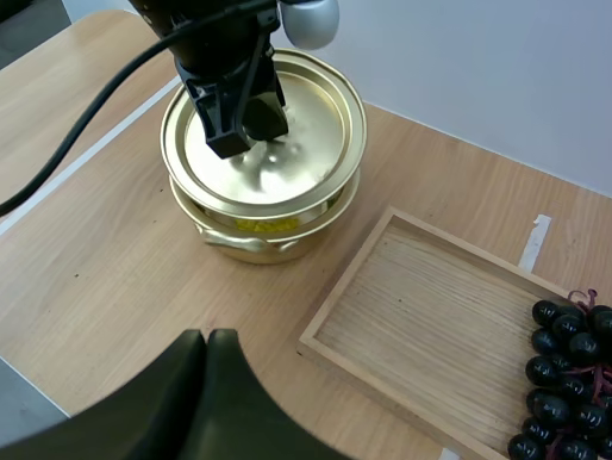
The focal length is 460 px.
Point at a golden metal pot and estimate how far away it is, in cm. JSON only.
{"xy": [255, 204], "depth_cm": 35.2}
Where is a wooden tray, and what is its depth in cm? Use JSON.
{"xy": [425, 323], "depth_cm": 37.7}
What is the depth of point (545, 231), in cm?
43.4
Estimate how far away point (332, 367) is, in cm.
35.4
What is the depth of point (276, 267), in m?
0.42
